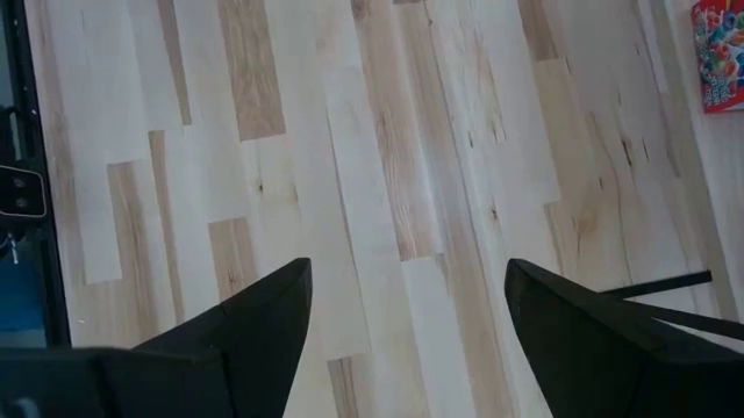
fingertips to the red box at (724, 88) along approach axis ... 14.5 centimetres
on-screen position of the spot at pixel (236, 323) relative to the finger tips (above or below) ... below
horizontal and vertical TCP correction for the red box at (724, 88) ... 20.4 centimetres to the right, 4.7 centimetres up
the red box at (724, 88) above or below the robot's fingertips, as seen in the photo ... above
